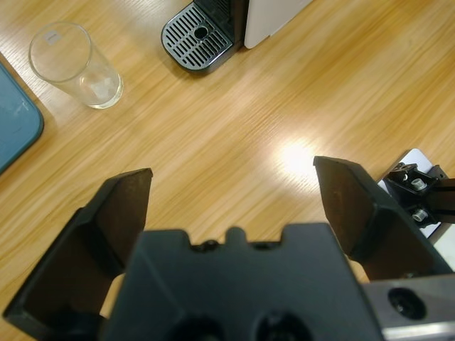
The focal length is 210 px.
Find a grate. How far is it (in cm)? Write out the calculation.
Location: (193, 52)
Endpoints: (173, 18), (213, 62)
Size in pixels = sqrt((213 - 173)^2 + (62 - 18)^2) = 59 px
True size ≈ 8.3 cm
Depth = focal length * true size / size in pixels = 210 * 8.3 / 59 = 29.5 cm
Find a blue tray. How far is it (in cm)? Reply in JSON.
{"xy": [21, 118], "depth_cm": 29.4}
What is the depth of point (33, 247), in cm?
29.1
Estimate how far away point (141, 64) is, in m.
0.308
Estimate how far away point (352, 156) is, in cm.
31.7
